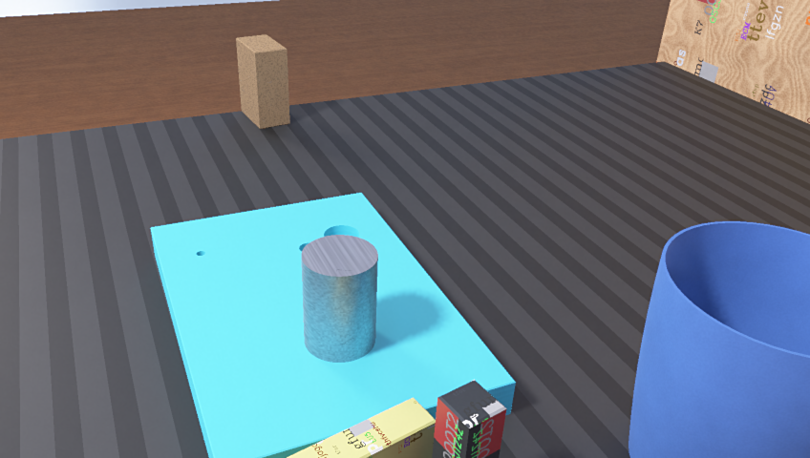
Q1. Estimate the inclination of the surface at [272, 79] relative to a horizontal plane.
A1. 90 deg.

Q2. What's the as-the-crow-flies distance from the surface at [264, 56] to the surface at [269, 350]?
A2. 31.9 cm.

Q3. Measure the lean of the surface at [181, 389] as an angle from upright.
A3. 90 deg.

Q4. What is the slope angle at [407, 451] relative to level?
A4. 90 deg.

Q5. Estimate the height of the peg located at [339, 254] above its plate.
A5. 4.9 cm.

